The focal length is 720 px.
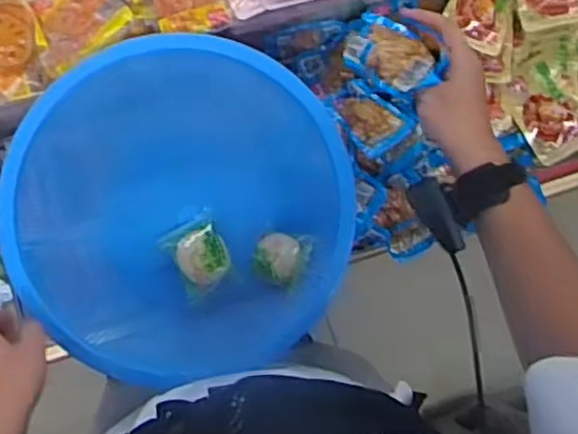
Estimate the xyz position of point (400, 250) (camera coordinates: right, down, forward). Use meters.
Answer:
(0.131, 0.039, 0.847)

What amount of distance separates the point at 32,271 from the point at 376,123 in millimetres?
423

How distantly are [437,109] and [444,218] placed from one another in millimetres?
96

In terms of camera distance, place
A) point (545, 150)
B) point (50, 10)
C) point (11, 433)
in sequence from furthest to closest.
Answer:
point (545, 150)
point (50, 10)
point (11, 433)

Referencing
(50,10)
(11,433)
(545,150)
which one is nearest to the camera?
(11,433)

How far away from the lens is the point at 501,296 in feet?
2.018

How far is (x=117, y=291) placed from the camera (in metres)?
0.822

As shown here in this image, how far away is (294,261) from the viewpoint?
2.536 feet

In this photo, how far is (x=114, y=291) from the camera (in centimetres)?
82.2

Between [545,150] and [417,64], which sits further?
[545,150]

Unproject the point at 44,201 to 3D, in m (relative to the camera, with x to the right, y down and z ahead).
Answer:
(-0.273, -0.017, 0.804)

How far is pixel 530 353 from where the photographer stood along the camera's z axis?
59.3 cm

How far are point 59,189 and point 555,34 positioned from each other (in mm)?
569

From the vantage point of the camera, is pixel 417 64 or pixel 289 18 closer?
pixel 417 64

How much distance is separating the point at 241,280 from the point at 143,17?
0.978ft

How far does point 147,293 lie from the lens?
32.47 inches

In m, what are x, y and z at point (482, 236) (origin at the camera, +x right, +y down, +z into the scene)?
(0.167, 0.017, 0.622)

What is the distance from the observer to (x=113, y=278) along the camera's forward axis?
2.700 ft

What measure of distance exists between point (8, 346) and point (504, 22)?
608 millimetres

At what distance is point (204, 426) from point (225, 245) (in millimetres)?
329

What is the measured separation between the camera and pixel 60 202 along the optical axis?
2.651 ft

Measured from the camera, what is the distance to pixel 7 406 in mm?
591

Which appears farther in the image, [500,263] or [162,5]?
[162,5]
